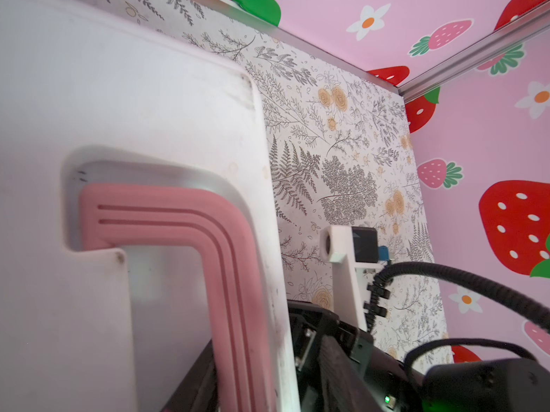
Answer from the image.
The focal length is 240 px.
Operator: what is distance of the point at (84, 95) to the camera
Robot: 3.1 inches
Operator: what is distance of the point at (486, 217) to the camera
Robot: 19.8 inches
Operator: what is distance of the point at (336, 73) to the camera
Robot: 15.7 inches
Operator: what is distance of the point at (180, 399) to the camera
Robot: 2.4 inches
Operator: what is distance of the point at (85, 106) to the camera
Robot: 3.0 inches
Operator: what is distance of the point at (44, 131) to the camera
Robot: 2.7 inches
